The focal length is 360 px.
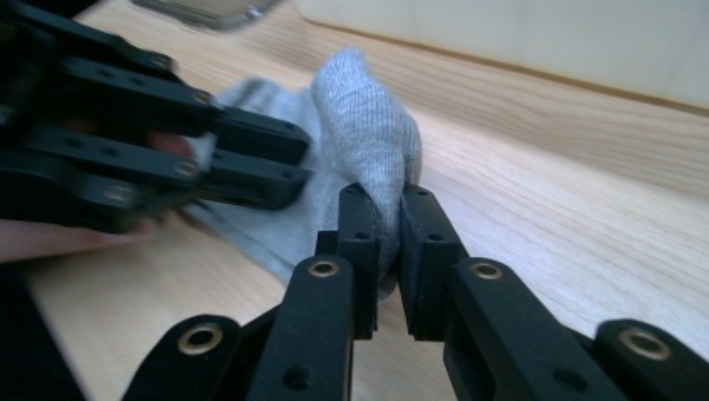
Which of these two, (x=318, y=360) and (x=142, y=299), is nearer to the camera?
(x=318, y=360)

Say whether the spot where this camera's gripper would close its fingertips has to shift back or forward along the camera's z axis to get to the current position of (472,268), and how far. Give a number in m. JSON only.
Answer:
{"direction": "back", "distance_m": 0.042}

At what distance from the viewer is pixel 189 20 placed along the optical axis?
307mm

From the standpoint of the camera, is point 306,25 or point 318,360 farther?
point 306,25

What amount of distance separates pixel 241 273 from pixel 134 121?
0.074 metres

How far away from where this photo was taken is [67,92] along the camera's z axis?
130 millimetres

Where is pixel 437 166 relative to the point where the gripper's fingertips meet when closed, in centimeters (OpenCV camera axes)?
(2.7, -2.1, 4.5)

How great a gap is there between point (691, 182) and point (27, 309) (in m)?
0.280

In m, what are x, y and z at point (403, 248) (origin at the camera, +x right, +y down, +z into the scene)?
(0.012, 0.012, 0.089)

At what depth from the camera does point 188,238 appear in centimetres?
17.1

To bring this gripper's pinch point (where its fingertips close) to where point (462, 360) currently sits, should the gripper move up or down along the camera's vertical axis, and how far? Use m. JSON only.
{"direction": "down", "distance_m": 0.024}

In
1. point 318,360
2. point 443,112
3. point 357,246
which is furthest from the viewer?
point 443,112

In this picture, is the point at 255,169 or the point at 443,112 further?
the point at 443,112

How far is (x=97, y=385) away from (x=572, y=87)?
23.2 cm

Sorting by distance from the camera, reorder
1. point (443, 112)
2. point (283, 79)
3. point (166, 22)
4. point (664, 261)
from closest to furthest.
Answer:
point (664, 261), point (443, 112), point (283, 79), point (166, 22)

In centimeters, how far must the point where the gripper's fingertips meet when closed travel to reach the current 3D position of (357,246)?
3.8

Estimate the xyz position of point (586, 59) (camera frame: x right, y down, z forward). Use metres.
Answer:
(0.095, -0.058, 0.148)

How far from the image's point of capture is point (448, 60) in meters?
0.193

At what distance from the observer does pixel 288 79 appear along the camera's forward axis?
223mm

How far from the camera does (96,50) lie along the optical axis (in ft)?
0.457

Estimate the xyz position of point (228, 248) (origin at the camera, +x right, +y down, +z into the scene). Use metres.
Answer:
(-0.056, 0.021, 0.162)

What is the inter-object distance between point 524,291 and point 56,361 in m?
0.183

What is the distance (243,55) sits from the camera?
0.253 meters

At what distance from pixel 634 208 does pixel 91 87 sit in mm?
198

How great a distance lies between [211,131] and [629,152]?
0.542 feet

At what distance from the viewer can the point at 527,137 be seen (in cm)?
15.4

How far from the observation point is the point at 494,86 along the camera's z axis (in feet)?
0.575
